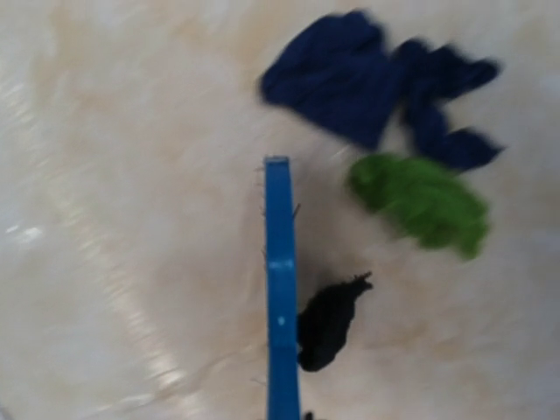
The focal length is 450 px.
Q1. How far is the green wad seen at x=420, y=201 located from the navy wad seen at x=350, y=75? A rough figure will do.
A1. The direct distance between the green wad seen at x=420, y=201 and the navy wad seen at x=350, y=75 works out to 6 centimeters.

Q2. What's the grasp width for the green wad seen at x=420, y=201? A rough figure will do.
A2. A gripper closing on the green wad seen at x=420, y=201 needs an opening of about 4 centimeters.

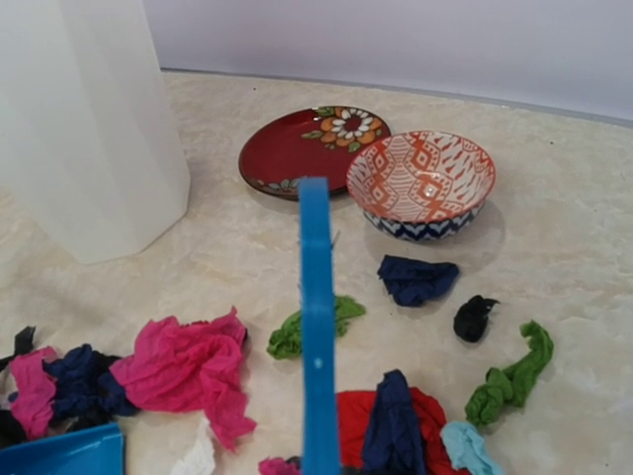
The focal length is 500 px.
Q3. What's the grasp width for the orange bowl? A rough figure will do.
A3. A gripper closing on the orange bowl needs an opening of about 11 centimeters.

